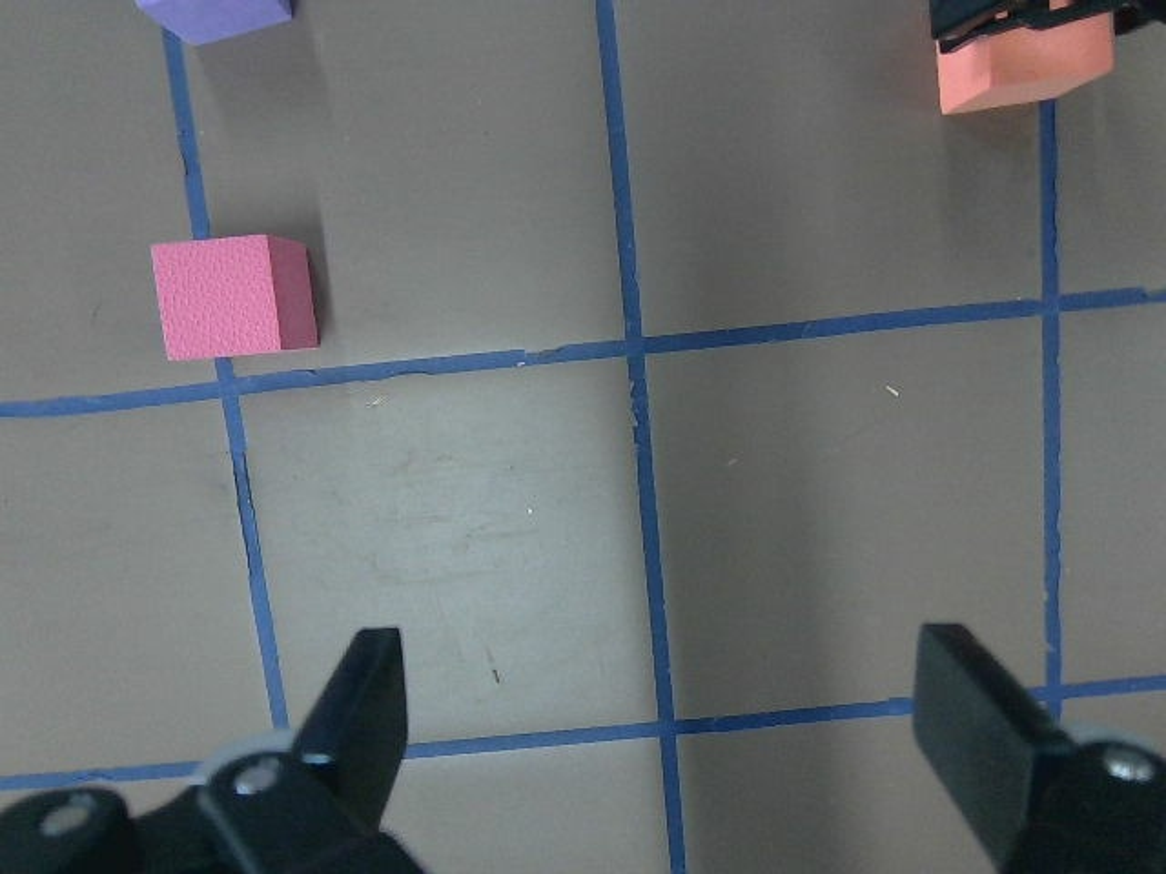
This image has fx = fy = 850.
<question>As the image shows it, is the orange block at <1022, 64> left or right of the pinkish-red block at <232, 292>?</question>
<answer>right</answer>
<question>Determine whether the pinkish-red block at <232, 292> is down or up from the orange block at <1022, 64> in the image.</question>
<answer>down</answer>
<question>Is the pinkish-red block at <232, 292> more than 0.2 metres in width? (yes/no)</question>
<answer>no</answer>
